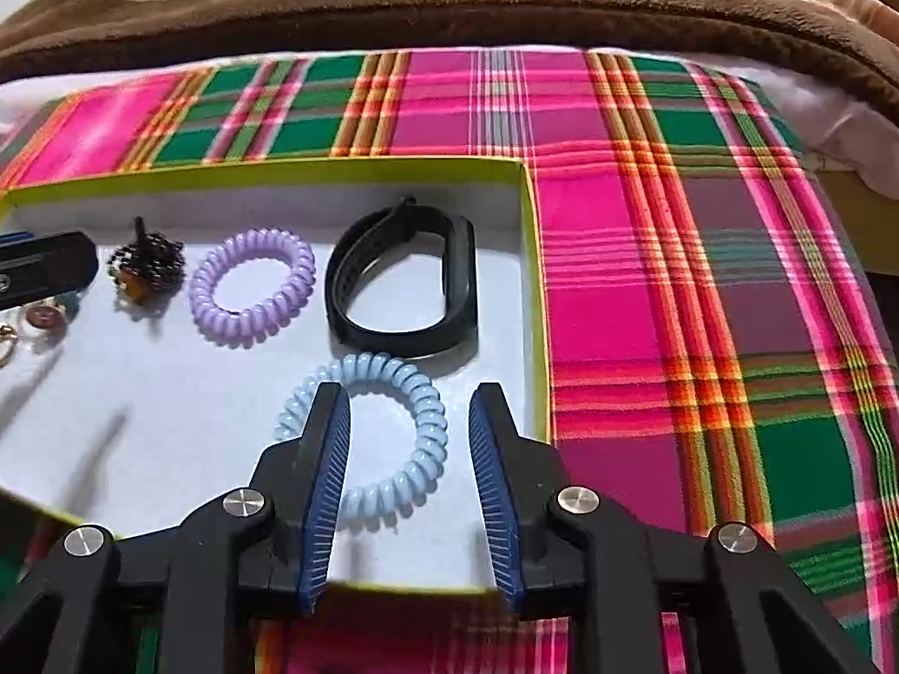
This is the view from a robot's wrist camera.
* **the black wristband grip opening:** 2.1 inches
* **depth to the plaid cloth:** 6.2 inches
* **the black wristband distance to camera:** 8.1 inches
